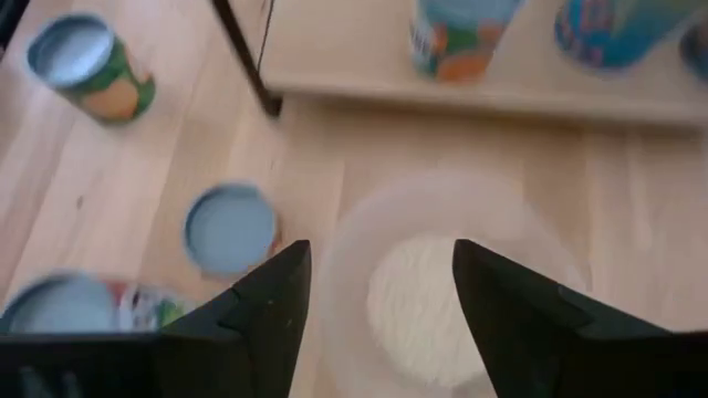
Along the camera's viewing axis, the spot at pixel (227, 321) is 61 mm out.
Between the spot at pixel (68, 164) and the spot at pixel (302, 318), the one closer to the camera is the spot at pixel (302, 318).
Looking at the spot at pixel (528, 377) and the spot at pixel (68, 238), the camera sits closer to the spot at pixel (528, 377).
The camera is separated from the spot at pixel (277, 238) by 254 mm.
